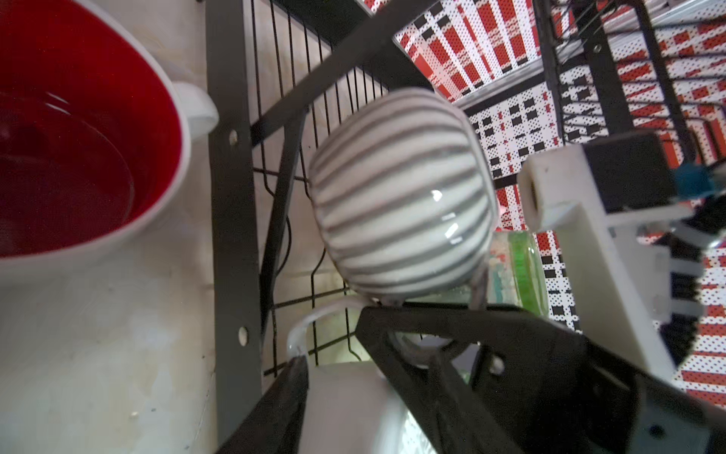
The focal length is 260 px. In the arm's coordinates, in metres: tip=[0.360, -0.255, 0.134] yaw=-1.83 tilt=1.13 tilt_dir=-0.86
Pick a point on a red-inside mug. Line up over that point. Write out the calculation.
Red-inside mug: at (99, 123)
Where the gripper would land: (226, 353)
Offset right in the image ~ -0.091 m
Offset up in the image ~ 0.101 m
Image right, in the arm's axes = (cos(yaw), sin(yaw)) = (cos(-1.83), sin(-1.83)) = (-0.256, -0.967)
Image up, in the arm's axes = (-sin(yaw), cos(yaw)) = (0.967, -0.256)
Move = offset right * image right + offset up * image up = -0.091 * (-0.256, -0.967) + 0.101 * (0.967, -0.256) = (0.121, 0.062) m
Goal = tip + move = (0.360, -0.255) + (0.121, 0.062) = (0.481, -0.193) m
Length of the move = sqrt(0.121**2 + 0.062**2) = 0.136 m
Lined up to begin with (within 0.02 m)? 0.136 >= 0.02, so no
